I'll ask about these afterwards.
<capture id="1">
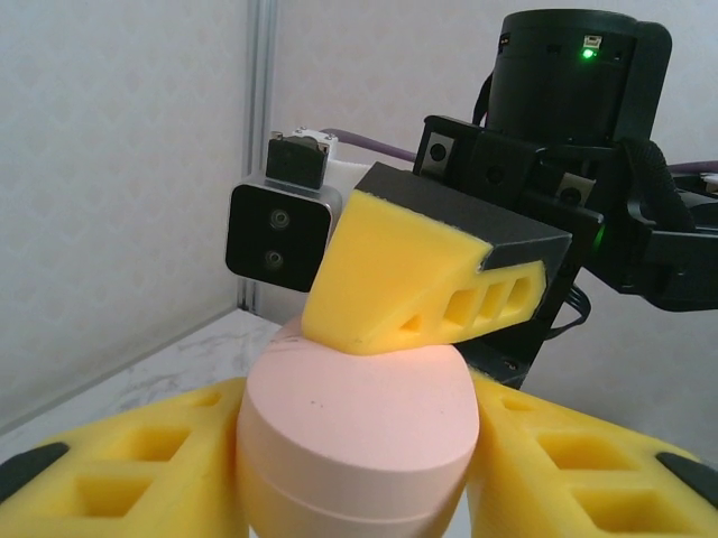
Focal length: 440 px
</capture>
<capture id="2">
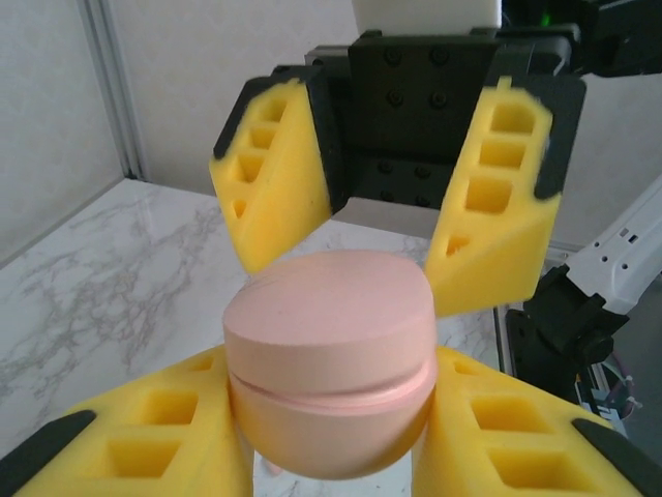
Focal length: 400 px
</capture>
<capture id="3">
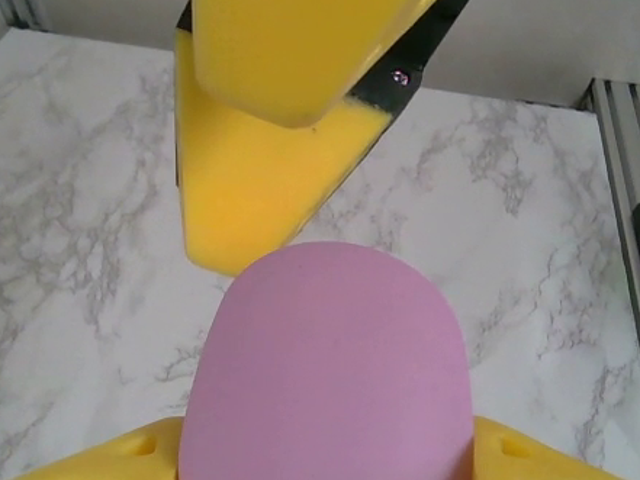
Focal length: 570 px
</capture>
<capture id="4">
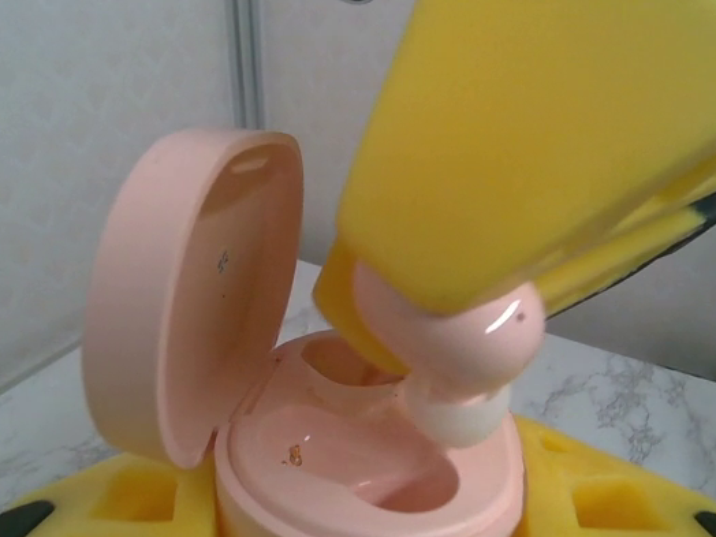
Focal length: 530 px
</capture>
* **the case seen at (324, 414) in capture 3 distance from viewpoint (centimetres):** 6.8
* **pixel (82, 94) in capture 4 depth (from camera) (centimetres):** 58.7
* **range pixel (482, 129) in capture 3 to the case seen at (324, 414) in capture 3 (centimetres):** 60.1
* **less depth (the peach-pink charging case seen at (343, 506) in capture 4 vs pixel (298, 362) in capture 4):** peach-pink charging case seen at (343, 506) in capture 4
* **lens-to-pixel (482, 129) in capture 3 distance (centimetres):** 62.5
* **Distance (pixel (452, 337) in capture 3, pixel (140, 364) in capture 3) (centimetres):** 38.3
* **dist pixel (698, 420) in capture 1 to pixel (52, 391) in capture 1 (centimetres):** 92.0
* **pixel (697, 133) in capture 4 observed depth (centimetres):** 3.9
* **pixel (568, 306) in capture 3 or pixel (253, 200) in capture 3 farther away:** pixel (568, 306) in capture 3
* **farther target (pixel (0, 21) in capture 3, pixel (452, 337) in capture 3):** pixel (0, 21) in capture 3
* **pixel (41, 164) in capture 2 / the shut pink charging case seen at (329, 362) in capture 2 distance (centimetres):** 76.5
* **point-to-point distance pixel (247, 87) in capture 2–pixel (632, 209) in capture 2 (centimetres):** 40.4
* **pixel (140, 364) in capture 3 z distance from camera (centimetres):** 42.2
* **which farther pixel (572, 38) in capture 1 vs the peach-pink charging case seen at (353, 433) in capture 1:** pixel (572, 38) in capture 1
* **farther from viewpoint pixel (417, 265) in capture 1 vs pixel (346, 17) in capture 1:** pixel (346, 17) in capture 1
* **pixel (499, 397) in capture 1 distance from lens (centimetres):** 7.6
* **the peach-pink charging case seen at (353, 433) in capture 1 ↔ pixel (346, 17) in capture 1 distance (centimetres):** 75.3
